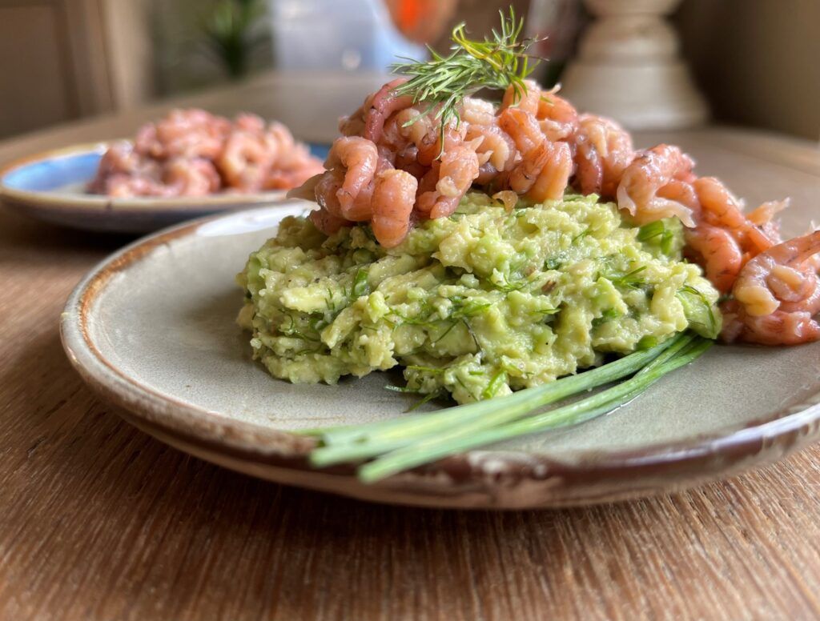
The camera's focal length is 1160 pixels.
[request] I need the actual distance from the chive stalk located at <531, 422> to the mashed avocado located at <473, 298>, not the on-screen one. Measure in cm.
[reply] 4.1
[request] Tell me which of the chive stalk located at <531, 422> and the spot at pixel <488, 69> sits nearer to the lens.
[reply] chive stalk located at <531, 422>
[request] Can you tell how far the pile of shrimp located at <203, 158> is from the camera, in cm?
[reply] 42.4
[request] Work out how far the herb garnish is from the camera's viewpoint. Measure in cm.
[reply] 26.5
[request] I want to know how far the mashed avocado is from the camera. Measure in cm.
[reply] 24.6
